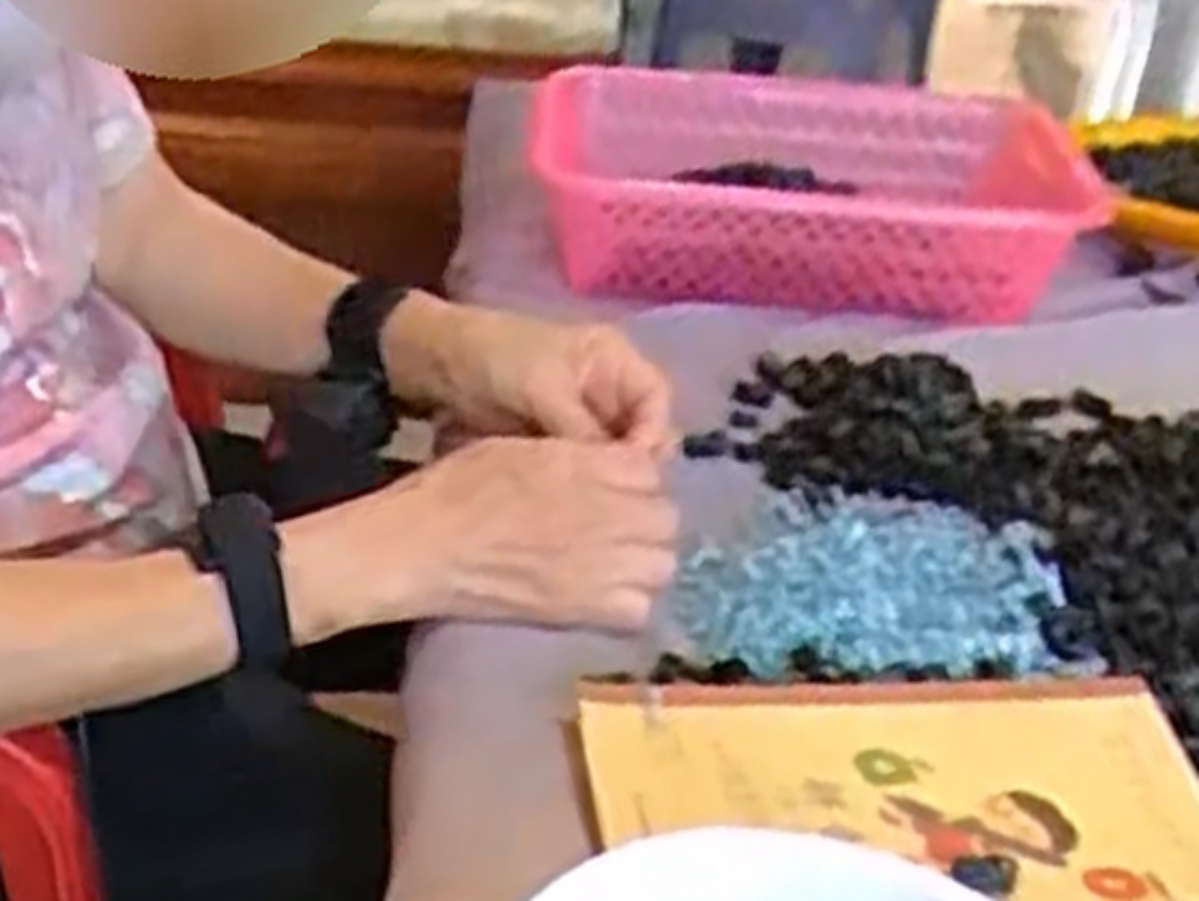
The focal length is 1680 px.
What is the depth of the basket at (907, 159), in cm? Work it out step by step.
Edge pixels: (529, 166), (1113, 210)
Actual span ~ 33.2 cm
Apparent span = sqrt((1113 - 529)**2 + (210 - 166)**2) = 586 px
Depth = focal length * actual span / apparent span = 1680 * 33.2 / 586 = 95.2 cm
